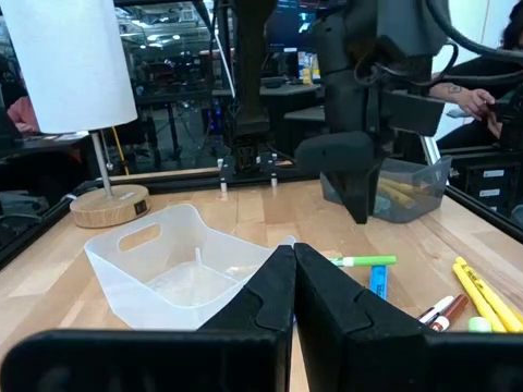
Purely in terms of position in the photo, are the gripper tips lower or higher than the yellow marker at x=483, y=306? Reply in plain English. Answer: In the photo, the gripper tips appear higher than the yellow marker at x=483, y=306.
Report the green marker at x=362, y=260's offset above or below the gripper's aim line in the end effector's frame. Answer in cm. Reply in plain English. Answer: You'd move 15.3 centimetres down.
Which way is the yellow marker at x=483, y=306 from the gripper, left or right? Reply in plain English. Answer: Looks like right.
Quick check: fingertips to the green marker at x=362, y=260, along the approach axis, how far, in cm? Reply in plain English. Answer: The green marker at x=362, y=260 is 26.9 centimetres ahead.
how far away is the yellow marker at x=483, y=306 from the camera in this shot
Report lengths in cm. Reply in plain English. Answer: Roughly 34.0 centimetres from the viewpoint.
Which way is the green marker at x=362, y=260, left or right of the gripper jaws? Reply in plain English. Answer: Right, judging by the image.
